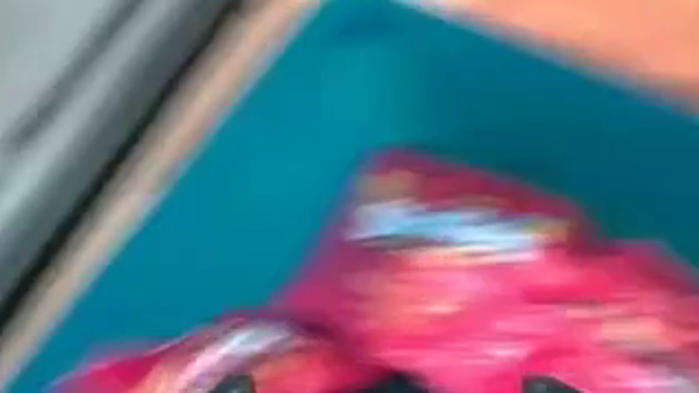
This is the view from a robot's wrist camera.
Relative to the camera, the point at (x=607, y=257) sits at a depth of 21.1 cm.
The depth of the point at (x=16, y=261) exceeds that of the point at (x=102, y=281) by 8.9 cm.
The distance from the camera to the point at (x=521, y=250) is 21.6 cm.
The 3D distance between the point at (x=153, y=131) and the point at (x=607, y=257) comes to 19.0 cm.
